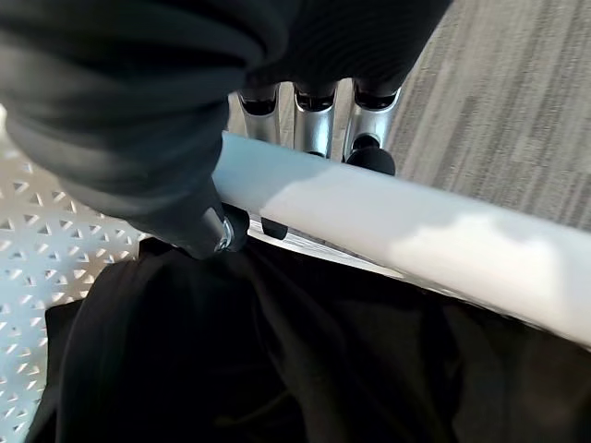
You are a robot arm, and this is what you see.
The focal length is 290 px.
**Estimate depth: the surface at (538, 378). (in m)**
0.137 meters.

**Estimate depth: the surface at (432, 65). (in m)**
0.637 meters.

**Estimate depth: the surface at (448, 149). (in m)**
0.606 meters.

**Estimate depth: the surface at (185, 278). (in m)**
0.178 meters.

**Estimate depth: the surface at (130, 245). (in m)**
0.199 meters.

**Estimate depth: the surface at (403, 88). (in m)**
0.673 meters.

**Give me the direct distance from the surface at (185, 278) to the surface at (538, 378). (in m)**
0.190 meters.

